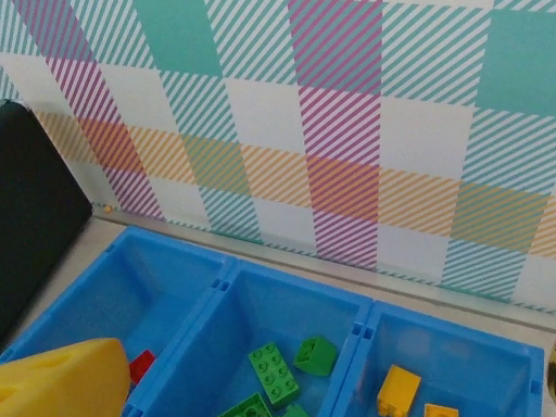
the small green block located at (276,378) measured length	6.6 cm
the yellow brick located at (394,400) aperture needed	3.2 cm
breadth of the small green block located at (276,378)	3.1 cm
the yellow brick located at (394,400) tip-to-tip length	4.6 cm
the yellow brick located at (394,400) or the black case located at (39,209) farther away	the black case
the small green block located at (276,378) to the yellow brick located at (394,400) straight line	12.6 cm
